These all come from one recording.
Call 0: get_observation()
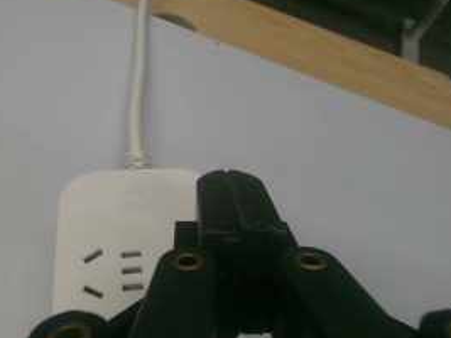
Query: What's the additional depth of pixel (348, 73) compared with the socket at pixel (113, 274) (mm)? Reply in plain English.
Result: My estimate is 185 mm.
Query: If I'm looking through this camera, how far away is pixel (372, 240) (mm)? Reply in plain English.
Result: I'd estimate 211 mm.
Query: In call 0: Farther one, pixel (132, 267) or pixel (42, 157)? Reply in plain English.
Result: Pixel (42, 157) lies farther out.
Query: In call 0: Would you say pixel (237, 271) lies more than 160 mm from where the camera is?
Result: Nope
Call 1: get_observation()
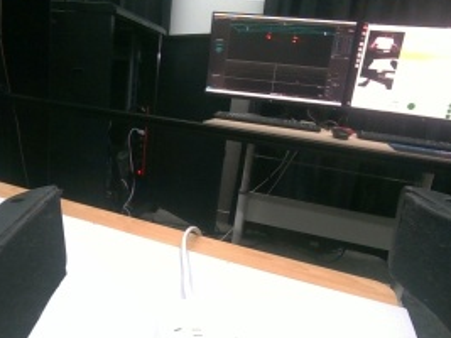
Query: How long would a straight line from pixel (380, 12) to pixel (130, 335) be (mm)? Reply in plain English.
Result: Estimated: 2106 mm.
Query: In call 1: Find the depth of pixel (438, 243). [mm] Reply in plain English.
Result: Roughly 84 mm from the viewpoint.
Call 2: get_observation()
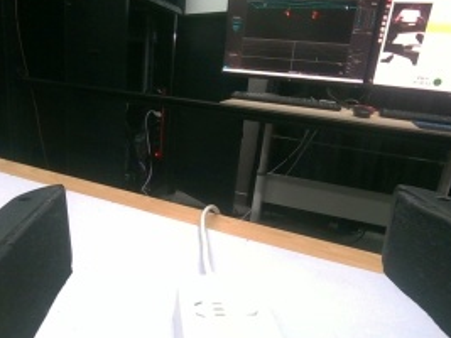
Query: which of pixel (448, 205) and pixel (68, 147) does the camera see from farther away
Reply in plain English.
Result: That's pixel (68, 147).
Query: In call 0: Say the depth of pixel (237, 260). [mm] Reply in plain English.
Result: About 74 mm from the camera.
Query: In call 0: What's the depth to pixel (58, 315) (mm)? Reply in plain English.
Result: About 57 mm from the camera.
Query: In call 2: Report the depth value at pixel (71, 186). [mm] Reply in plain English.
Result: Looks like 588 mm.
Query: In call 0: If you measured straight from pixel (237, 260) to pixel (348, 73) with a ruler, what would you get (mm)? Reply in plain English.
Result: Around 282 mm, point to point.
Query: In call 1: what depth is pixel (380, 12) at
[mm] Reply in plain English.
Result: I'd estimate 1975 mm.
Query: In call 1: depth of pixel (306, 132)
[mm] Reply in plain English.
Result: Roughly 1473 mm.
